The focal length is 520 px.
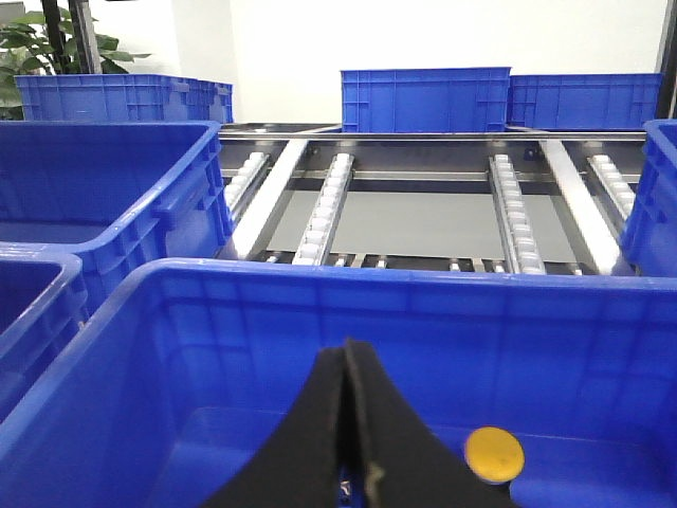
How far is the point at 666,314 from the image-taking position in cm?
36.7

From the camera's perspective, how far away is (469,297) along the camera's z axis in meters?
0.382

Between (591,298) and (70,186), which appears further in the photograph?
(70,186)

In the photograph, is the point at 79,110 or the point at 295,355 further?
the point at 79,110

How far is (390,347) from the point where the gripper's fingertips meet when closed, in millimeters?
309

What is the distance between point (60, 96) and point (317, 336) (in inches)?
56.15

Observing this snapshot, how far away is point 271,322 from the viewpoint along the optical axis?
1.391ft

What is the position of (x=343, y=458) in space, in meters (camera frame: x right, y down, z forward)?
(0.001, 0.038, 0.092)

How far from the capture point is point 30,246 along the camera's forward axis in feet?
1.482

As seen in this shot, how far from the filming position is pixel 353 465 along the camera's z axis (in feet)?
0.320

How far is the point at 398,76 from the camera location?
1.364 m

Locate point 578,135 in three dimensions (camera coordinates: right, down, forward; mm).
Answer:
(465, -203, 1005)

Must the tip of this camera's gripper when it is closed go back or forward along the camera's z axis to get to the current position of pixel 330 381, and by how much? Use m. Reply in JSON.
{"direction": "back", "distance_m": 0.022}

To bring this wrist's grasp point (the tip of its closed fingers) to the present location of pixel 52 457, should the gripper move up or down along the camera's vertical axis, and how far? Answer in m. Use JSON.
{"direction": "down", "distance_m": 0.094}

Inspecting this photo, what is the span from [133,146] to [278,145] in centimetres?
37.5

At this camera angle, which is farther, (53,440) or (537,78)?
(537,78)

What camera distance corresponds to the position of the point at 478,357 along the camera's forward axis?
0.409 m

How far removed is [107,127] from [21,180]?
0.590 ft

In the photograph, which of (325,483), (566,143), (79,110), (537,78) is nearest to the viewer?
(325,483)

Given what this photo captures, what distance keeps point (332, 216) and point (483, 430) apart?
1.674 ft

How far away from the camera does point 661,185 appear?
1.830 feet

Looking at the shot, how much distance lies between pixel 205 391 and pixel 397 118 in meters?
1.072

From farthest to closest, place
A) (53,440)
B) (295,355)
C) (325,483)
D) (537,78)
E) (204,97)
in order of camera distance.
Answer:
(204,97)
(537,78)
(295,355)
(53,440)
(325,483)

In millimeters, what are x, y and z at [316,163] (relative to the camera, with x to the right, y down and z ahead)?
(-38, -162, 1073)

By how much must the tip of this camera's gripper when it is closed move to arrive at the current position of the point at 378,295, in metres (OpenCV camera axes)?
(0.030, 0.009, 0.276)

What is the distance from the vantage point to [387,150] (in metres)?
1.043

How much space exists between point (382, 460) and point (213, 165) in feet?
2.115
